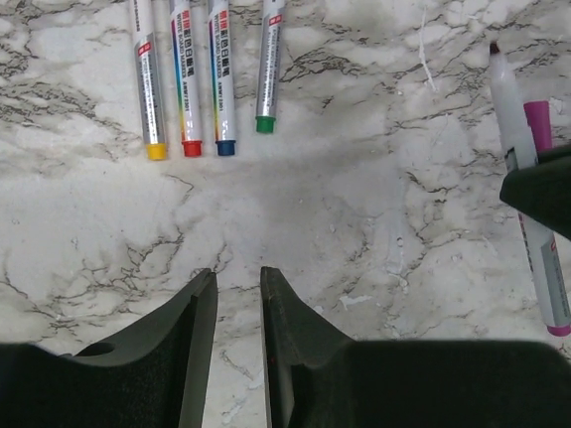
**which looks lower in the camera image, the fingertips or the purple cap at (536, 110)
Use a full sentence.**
The fingertips are lower in the camera image.

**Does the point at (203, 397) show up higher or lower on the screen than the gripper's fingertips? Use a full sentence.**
In the picture, the point at (203, 397) appears lower than the gripper's fingertips.

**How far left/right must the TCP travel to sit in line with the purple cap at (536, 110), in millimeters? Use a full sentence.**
The lateral shift required before the jaws line up with the purple cap at (536, 110) is 157 millimeters right.

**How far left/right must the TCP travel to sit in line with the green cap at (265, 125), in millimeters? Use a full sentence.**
The lateral shift required before the jaws line up with the green cap at (265, 125) is 12 millimeters right.

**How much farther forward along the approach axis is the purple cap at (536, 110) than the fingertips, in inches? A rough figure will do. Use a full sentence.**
The approach depth from the fingertips to the purple cap at (536, 110) is about 4 inches.

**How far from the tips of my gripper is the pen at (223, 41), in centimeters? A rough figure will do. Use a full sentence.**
The gap between the jaw tips and the pen at (223, 41) is about 11 centimeters.

